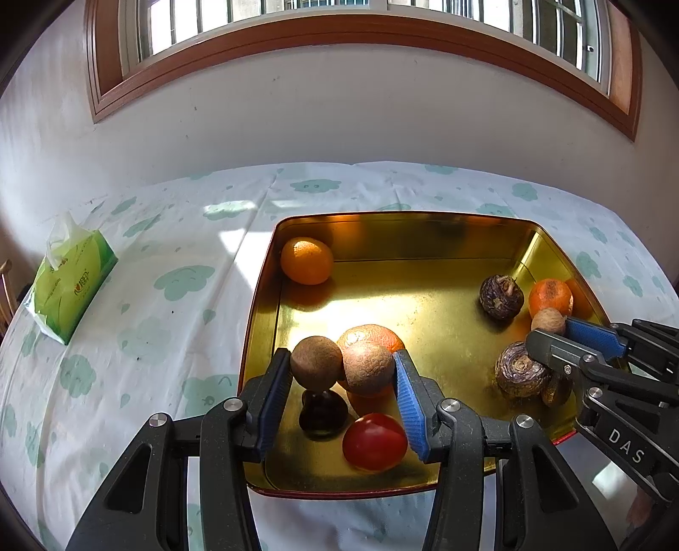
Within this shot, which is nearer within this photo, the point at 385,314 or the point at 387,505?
the point at 387,505

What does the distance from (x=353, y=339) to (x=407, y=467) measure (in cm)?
7.9

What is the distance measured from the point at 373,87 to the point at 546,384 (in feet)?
1.699

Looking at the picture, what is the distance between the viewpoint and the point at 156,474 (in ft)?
0.134

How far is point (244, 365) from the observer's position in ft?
0.352

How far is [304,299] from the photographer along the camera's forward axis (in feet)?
0.645

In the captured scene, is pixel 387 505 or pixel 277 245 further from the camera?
pixel 277 245

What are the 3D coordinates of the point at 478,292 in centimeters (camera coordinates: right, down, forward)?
(11.6, 0.5, 19.8)

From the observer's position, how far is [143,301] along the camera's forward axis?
0.198 m

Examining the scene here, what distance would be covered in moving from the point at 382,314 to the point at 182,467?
0.157 meters

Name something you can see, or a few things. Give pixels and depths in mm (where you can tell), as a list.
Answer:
- tissue pack [70,288]
- red fruit [374,441]: 103 mm

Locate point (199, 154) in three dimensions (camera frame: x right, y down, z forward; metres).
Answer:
(-0.328, -0.307, 0.484)

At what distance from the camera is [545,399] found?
11.7cm

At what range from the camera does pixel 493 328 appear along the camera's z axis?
0.570 ft

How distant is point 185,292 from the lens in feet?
0.673

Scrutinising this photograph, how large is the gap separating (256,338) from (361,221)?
11.7cm

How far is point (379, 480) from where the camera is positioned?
0.110m

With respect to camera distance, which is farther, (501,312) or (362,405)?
(501,312)
